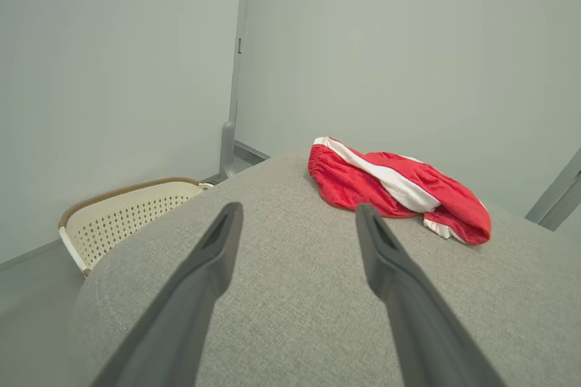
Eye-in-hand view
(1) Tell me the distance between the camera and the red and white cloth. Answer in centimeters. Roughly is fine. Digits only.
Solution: 34
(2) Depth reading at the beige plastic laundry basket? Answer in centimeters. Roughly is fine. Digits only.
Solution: 59
